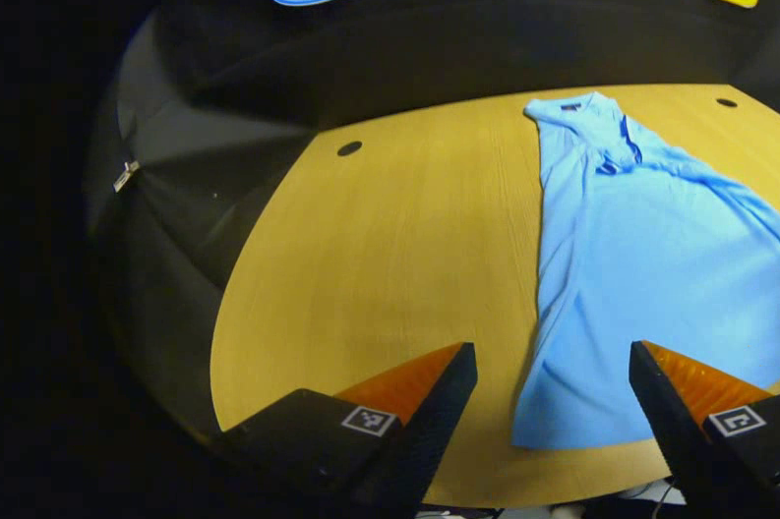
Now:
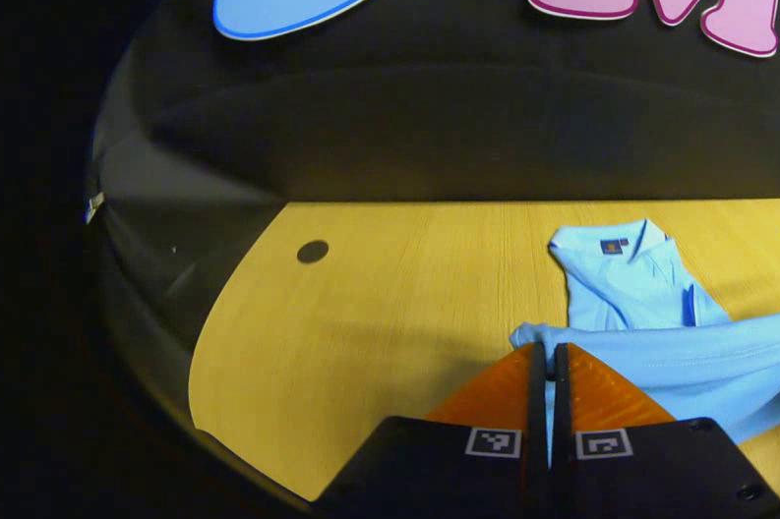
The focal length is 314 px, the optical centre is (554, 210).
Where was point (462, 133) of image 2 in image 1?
[458, 47]
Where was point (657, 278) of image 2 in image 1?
[601, 118]
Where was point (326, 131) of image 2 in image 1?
[364, 58]
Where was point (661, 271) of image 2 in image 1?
[604, 114]
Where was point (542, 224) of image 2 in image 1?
[520, 106]
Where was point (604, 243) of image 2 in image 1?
[563, 106]
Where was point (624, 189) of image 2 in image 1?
[576, 77]
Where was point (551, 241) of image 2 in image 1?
[524, 108]
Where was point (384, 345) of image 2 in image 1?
[419, 172]
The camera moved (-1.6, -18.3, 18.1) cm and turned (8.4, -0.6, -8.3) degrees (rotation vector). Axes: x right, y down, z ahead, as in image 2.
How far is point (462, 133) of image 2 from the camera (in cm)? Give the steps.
Same point in image 1: (458, 47)
Lens distortion: too large to triangulate
Depth by eye ≈ 35.5 cm
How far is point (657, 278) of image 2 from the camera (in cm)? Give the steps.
Same point in image 1: (601, 118)
Lens distortion: too large to triangulate
Depth by eye ≈ 36.9 cm
